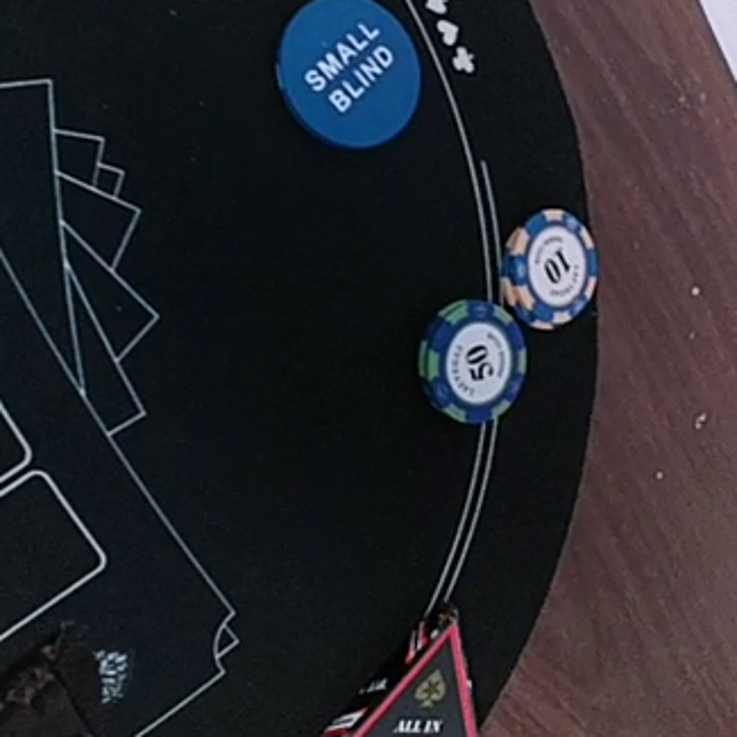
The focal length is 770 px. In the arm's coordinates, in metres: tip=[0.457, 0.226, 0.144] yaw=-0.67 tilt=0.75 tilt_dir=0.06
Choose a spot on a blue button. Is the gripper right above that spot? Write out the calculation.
Blue button: at (350, 73)
Where the gripper would land: (166, 500)
Error right in the picture ≈ 0.055 m
Error up in the picture ≈ 0.122 m
Picture right, in the arm's axes = (cos(yaw), sin(yaw)) = (cos(-0.67), sin(-0.67)) = (0.784, -0.621)
Picture up, in the arm's axes = (-sin(yaw), cos(yaw)) = (0.621, 0.784)
Move = error right × picture right + error up × picture up = 0.055 × (0.784, -0.621) + 0.122 × (0.621, 0.784) = (0.119, 0.061) m
Goal = tip + move = (0.457, 0.226) + (0.119, 0.061) = (0.576, 0.287) m
Distance to move = √(0.119² + 0.061²) = 0.134 m
Lined up (within 0.02 m)? 0.134 ≥ 0.02, so no
